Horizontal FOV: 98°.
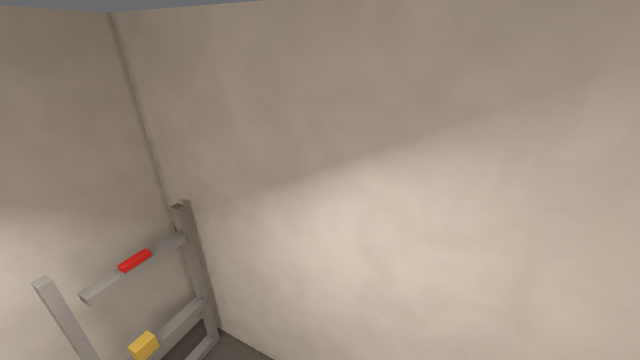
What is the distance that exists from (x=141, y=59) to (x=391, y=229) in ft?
5.86

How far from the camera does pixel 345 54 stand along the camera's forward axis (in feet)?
3.73

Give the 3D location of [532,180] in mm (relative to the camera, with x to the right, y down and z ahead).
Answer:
(770, 2, 1012)

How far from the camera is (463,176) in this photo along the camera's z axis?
44.01 inches

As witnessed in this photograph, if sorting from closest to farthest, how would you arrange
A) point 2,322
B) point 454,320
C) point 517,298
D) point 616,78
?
point 616,78 → point 517,298 → point 454,320 → point 2,322

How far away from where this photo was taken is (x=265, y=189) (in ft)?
5.51

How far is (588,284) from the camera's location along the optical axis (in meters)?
1.07

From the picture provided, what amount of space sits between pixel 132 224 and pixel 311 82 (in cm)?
174.5

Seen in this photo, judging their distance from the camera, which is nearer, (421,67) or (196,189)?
(421,67)

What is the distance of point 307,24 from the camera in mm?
1159

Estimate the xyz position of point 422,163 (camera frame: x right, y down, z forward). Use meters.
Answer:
(0.431, -0.069, 1.173)

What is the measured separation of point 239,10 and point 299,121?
22.20 inches

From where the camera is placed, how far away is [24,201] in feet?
4.94

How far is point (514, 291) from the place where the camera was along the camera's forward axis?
121.5 centimetres

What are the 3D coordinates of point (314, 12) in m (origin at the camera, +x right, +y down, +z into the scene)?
(-0.022, -0.675, 1.126)

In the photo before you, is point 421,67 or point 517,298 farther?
point 517,298

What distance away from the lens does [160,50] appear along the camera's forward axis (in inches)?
63.43

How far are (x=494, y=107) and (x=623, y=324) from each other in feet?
3.22

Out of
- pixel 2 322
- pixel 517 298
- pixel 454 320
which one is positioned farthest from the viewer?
pixel 2 322

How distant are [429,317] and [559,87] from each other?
1.21 m

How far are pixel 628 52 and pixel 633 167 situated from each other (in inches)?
13.79

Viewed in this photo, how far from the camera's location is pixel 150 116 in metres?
1.91

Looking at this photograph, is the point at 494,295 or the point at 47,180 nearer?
the point at 494,295
